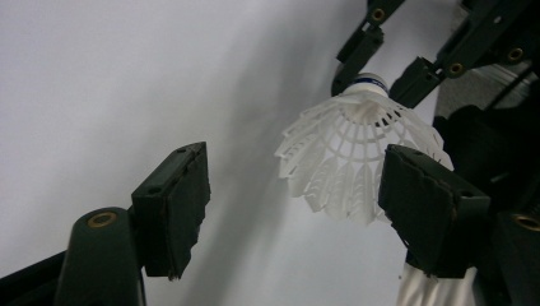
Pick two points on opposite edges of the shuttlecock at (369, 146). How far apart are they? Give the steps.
Real size ≈ 6.3 cm
Endpoints: (302, 196), (414, 113)
Apparent size = √((414 − 302)² + (196 − 113)²) = 139 px
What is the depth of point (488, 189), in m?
0.25
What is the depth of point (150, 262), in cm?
7.2
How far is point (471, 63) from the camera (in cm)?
12.9
